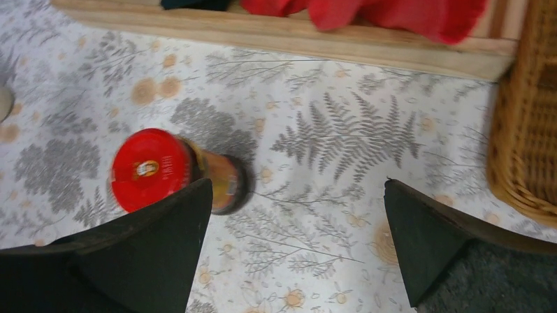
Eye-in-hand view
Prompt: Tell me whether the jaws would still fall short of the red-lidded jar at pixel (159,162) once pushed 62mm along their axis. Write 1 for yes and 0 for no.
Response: 0

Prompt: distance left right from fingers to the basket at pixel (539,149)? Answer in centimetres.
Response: It comes to 21.7cm right.

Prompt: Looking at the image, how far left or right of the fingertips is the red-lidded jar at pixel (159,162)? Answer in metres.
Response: 0.099m left, approximately.

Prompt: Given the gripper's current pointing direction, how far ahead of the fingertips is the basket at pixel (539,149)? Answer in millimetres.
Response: 91mm.

